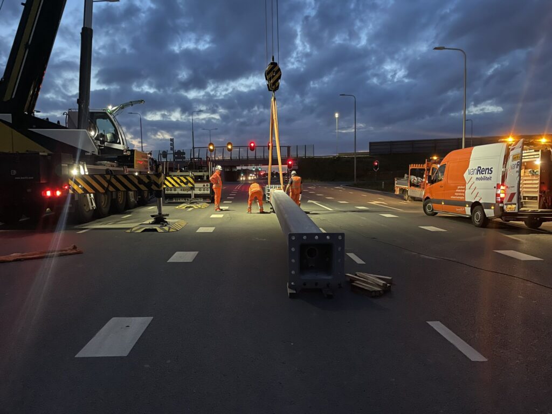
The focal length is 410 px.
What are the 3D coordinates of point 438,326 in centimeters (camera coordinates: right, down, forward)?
(173, 128, 438)

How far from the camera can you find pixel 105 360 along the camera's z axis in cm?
359

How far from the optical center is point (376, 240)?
10.1m

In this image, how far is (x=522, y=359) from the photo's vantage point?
11.8ft

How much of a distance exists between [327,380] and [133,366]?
1.62 metres

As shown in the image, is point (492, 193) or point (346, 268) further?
point (492, 193)

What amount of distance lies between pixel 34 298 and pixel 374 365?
4424 mm

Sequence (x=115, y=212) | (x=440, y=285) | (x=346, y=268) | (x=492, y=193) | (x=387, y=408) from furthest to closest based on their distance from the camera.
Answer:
(x=115, y=212) → (x=492, y=193) → (x=346, y=268) → (x=440, y=285) → (x=387, y=408)

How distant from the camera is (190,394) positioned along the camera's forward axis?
304 cm

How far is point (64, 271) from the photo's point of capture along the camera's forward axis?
6820 mm

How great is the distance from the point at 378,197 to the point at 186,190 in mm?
14117

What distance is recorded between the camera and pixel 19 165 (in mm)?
11039

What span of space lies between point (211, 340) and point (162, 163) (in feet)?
74.8

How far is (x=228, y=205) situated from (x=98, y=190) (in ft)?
30.7

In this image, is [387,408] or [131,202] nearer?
[387,408]

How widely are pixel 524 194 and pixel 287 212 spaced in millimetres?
9037

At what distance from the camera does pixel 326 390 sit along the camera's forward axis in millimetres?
3096

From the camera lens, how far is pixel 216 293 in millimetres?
5602

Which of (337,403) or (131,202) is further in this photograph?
(131,202)

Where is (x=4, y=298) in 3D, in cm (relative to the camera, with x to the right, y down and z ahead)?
(-354, 120, 536)

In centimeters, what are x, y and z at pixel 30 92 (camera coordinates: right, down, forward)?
(-695, -324, 1167)

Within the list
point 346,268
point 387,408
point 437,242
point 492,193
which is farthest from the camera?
point 492,193

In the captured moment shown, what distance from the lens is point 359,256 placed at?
8070mm
